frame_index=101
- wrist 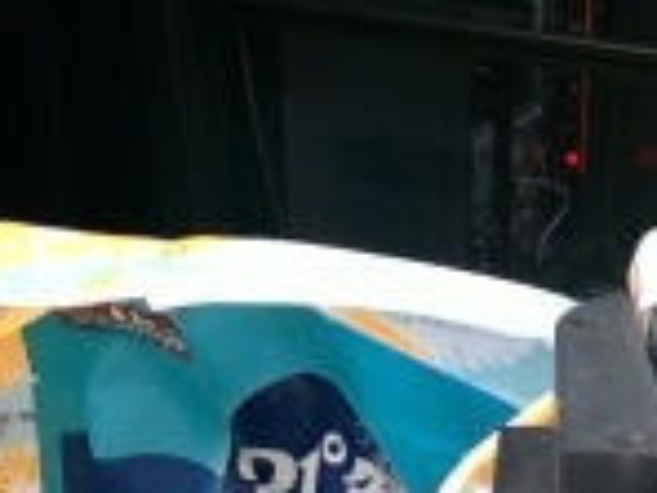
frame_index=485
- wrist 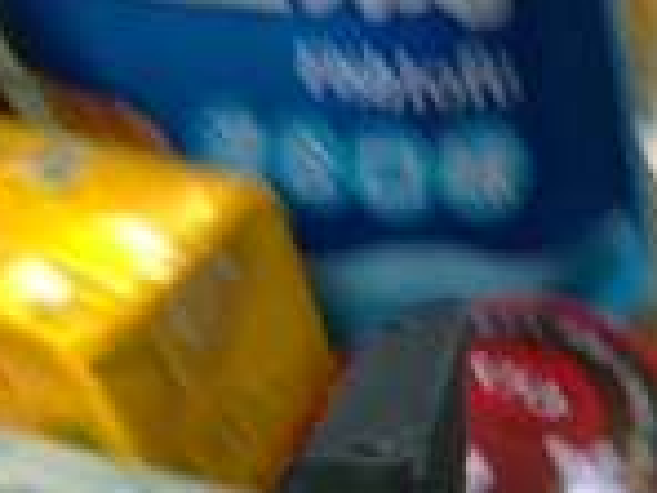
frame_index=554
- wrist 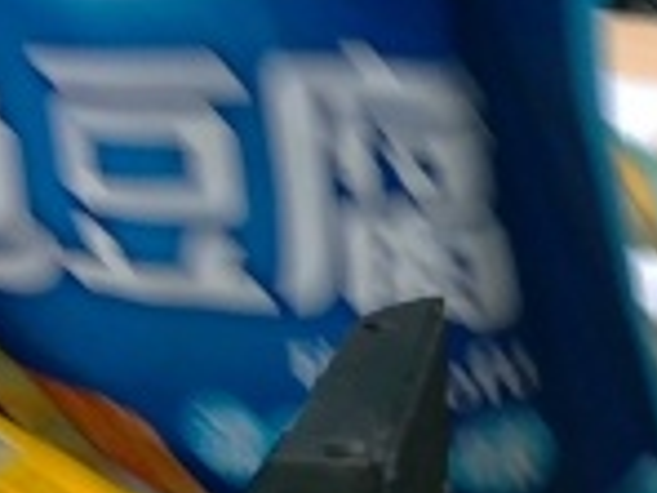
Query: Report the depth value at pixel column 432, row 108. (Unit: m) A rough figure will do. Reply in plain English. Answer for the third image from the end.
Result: Around 1.7 m.
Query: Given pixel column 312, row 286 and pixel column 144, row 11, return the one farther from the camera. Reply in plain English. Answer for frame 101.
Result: Pixel column 144, row 11 is further away.
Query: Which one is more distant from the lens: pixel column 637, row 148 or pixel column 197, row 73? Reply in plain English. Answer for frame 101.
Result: Probably pixel column 637, row 148.
